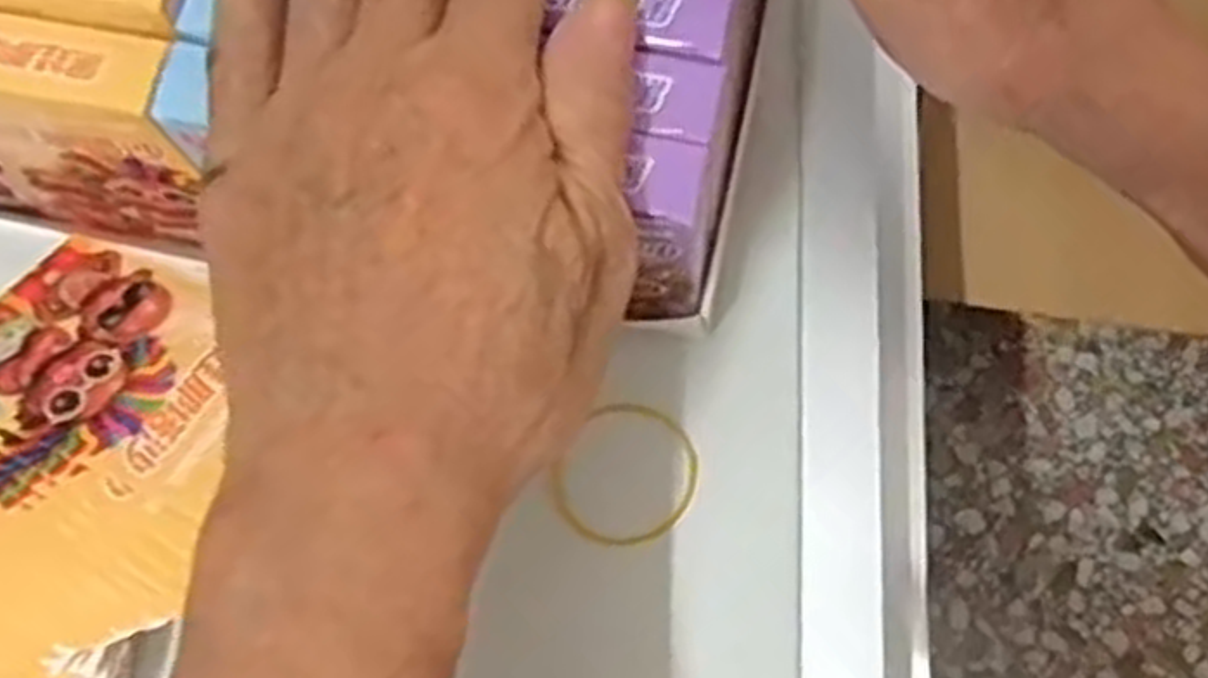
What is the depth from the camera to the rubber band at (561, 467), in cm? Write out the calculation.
Edges: (548, 476), (700, 476)
True size across the view ≈ 4.5 cm
Size in the image = 700 - 548 = 152 px
Focal length ≈ 1170 px
Distance = focal length * true size / size in the image = 1170 * 4.5 / 152 = 34.6 cm
